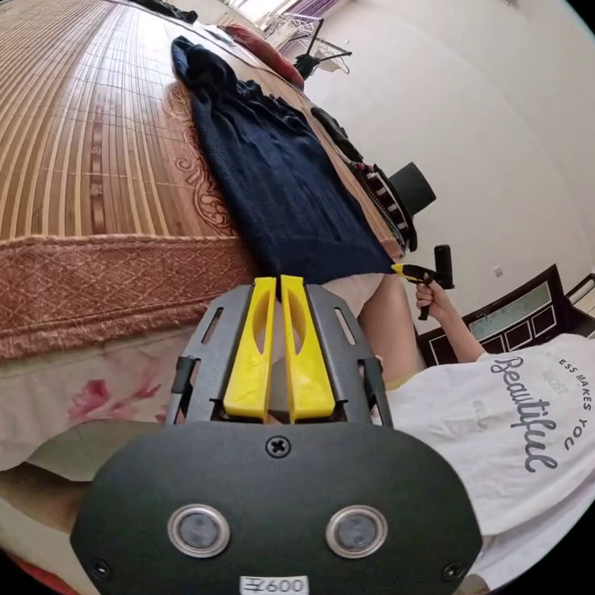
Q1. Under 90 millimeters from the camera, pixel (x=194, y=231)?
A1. no

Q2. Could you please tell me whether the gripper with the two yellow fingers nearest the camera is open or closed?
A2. It looks nearly closed, with only a narrow gap between its two yellow fingers.

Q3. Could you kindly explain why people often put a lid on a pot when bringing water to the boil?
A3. A lid keeps heat and steam in, so the water boils sooner and less energy is used.

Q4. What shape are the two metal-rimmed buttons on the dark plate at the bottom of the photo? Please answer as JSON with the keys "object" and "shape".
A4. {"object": "metal-rimmed buttons", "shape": "round"}

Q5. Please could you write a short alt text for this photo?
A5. Fisheye view from a gripper with yellow fingers, facing a dark blue garment laid out on a bed with a striped mat, beside a person in a white top.

